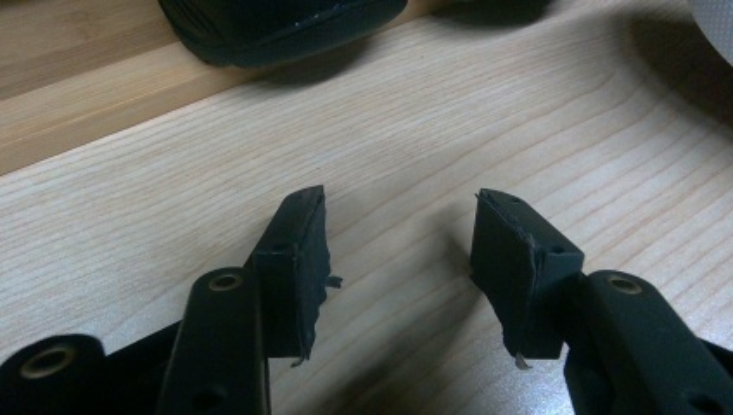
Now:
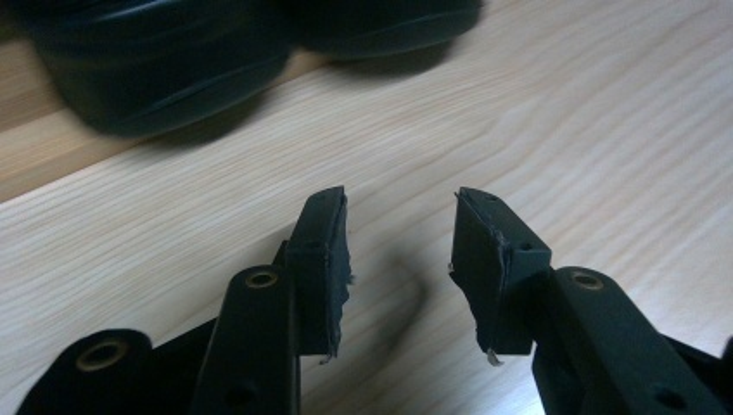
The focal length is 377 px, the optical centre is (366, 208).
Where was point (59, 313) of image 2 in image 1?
[186, 237]
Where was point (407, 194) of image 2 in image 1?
[530, 142]
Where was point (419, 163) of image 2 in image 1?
[540, 112]
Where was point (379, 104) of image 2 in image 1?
[492, 53]
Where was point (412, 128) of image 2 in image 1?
[529, 78]
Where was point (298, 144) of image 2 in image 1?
[412, 87]
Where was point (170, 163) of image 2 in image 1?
[283, 100]
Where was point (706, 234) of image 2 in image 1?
out of view
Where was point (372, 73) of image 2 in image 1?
[482, 22]
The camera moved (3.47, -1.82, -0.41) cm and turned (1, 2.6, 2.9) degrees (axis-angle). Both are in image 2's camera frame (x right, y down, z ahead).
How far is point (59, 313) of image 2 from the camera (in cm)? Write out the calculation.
Match in image 1: (186, 237)
Lens distortion: small
Without the rotation = (186, 237) rotated by (-1, -2.6, -2.9) degrees = (166, 254)
Disparity in x = 166 - 59 = 107 px
Pixels from centre = 166 - 366 = -200 px
Depth = (focal length * move right - pixels from centre * move ahead) / disparity = (377 * 3.47 - (-200) * (-0.41)) / 107 = (1308.19 - 82) / 107 = 1226.19 / 107 = 11.5 cm
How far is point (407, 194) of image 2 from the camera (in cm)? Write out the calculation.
Match in image 1: (530, 142)
Lens distortion: small
Without the rotation = (530, 142) rotated by (-1, -2.6, -2.9) degrees = (506, 142)
Disparity in x = 506 - 407 = 99 px
Pixels from centre = 506 - 366 = 140 px
Depth = (focal length * move right - pixels from centre * move ahead) / disparity = (377 * 3.47 - 140 * (-0.41)) / 99 = (1308.19 - (-57.4)) / 99 = 1365.59 / 99 = 13.8 cm
